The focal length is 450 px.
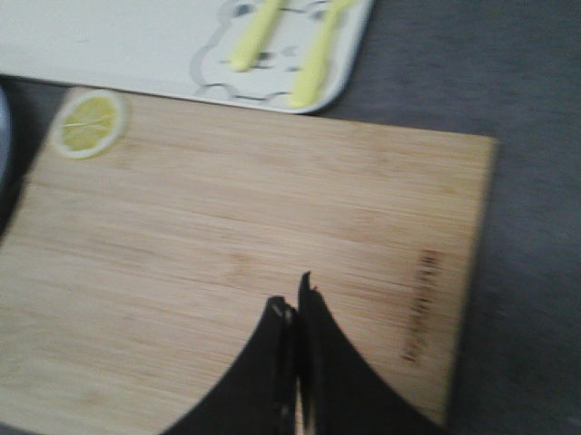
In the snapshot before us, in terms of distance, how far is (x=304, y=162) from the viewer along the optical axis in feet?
1.015

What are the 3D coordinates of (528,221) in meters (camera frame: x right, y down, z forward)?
(0.155, 0.009, 0.290)

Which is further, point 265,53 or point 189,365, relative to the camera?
point 265,53

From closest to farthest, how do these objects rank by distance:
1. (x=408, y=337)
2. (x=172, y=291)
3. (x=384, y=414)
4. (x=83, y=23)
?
1. (x=384, y=414)
2. (x=408, y=337)
3. (x=172, y=291)
4. (x=83, y=23)

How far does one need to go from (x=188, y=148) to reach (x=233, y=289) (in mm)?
111

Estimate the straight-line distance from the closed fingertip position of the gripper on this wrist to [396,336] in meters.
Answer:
0.166

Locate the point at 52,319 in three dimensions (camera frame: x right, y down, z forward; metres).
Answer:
(-0.158, 0.075, 0.302)

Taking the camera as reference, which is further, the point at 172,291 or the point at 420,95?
the point at 420,95

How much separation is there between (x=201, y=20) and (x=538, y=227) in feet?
0.995

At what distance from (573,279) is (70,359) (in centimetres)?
32.0

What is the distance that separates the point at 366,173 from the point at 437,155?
4.7cm

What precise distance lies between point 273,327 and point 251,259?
0.201 meters

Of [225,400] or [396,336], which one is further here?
[396,336]

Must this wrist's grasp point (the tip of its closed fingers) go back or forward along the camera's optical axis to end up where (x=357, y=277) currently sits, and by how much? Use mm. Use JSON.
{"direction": "forward", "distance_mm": 163}

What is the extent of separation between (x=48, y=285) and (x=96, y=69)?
0.185 m

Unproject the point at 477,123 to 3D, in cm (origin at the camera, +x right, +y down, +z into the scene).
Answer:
(13.4, -5.9, 31.6)

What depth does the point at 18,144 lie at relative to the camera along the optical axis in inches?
14.56

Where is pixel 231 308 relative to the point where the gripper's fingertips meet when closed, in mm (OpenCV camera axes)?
(-39, 33, 170)

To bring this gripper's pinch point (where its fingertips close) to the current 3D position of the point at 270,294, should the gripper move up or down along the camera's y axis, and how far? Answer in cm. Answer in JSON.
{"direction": "down", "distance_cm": 2.4}

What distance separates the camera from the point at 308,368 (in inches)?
3.44

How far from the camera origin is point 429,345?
26.0cm

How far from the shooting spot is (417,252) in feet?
0.913

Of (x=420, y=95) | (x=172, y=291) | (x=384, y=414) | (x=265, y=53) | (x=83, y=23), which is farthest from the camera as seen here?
(x=83, y=23)

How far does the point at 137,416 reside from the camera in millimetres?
274

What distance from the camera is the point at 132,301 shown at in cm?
29.8

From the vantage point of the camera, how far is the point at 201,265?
298 millimetres

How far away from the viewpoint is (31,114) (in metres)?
0.378
